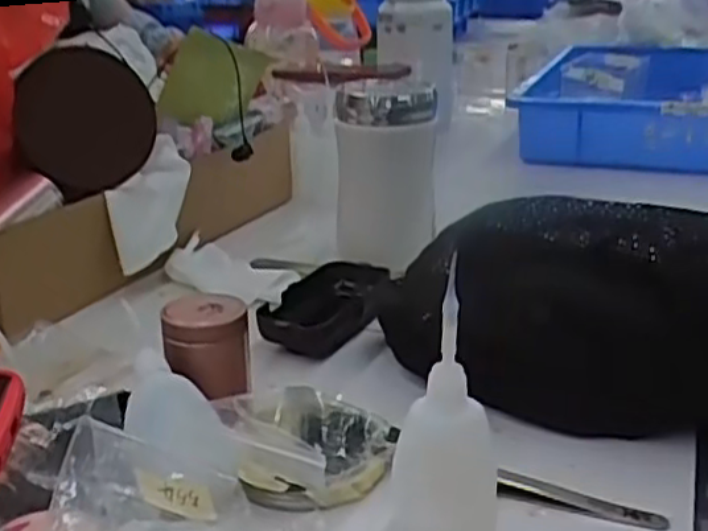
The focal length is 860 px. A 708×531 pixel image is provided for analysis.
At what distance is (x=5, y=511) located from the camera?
1.247 ft

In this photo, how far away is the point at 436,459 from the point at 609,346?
0.13 m

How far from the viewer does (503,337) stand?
0.45 m

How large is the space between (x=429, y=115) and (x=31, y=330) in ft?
1.03

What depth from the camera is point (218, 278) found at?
2.129 feet

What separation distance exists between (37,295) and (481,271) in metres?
0.29

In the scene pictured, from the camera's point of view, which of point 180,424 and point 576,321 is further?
point 576,321

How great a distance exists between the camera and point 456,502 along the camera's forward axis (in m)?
0.36

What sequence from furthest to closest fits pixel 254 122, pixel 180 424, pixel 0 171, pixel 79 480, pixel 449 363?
1. pixel 254 122
2. pixel 0 171
3. pixel 180 424
4. pixel 449 363
5. pixel 79 480

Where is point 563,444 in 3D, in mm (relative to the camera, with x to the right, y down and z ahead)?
(109, 93, 453)

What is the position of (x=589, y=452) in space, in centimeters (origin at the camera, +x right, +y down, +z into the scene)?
(12.1, 9.6, 44.4)

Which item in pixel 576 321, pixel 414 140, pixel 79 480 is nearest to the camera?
pixel 79 480

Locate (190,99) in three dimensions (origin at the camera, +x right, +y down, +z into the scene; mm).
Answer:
(-132, -134, 696)

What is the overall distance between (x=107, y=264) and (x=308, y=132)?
31.0 cm

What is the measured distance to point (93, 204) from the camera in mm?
590

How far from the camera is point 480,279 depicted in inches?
18.73

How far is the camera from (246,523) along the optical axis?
364 mm

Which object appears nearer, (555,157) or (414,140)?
(414,140)

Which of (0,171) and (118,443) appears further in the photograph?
(0,171)

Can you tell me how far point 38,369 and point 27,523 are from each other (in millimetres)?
168

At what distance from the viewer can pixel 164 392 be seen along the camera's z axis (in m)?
0.41

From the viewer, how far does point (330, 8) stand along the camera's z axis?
4.432 ft

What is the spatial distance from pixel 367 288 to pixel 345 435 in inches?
8.28
